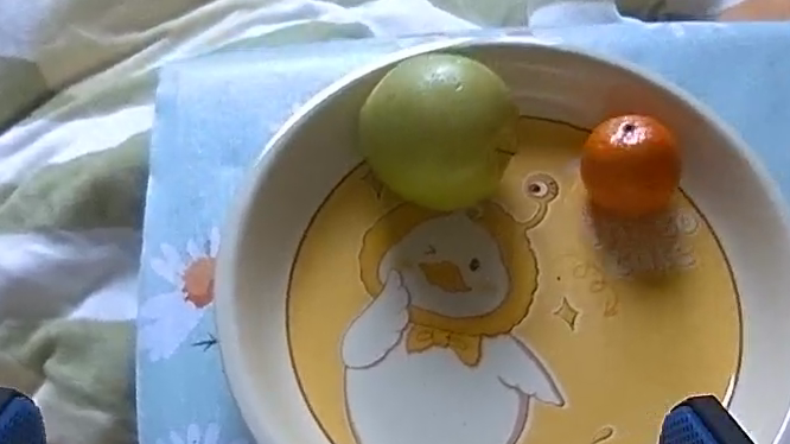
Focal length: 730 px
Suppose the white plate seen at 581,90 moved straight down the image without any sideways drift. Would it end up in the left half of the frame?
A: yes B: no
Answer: B
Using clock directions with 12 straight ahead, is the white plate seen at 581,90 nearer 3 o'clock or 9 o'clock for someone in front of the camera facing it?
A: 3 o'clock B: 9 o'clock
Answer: B
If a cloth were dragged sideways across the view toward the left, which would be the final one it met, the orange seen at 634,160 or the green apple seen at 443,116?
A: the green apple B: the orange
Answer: A
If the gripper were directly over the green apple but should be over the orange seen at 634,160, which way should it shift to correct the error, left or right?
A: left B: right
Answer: B
